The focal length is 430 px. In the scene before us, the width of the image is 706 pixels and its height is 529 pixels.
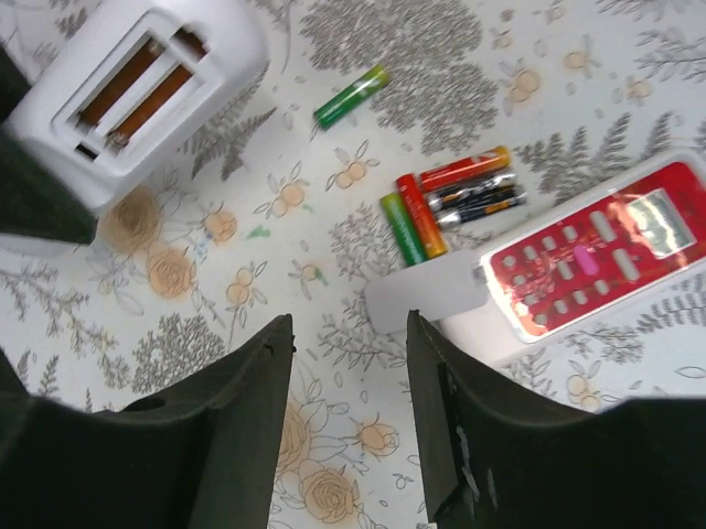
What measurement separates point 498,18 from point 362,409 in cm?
21.0

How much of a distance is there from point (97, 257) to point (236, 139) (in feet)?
0.35

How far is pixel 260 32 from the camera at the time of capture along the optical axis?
13.8cm

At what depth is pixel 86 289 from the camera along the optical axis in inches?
9.88

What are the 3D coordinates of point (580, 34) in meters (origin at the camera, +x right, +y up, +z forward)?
(0.112, 0.116, 0.211)

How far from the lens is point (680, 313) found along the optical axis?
196 mm

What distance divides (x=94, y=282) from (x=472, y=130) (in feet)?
0.74

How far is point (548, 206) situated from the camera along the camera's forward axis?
0.21 metres

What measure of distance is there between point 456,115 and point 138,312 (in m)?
0.20

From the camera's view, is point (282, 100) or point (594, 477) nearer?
point (594, 477)

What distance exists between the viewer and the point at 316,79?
23.4cm

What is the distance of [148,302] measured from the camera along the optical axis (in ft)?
0.80

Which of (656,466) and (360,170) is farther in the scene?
(360,170)

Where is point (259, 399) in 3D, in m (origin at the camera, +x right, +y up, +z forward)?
(-0.021, -0.029, 0.097)

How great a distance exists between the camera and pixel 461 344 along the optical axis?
197 mm

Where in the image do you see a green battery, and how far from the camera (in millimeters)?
[351, 96], 221 millimeters

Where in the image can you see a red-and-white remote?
(596, 259)

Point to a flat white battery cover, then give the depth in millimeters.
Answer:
(425, 298), 204 millimeters

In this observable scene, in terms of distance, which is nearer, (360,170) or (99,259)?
(360,170)

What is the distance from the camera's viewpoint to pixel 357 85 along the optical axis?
0.22 metres
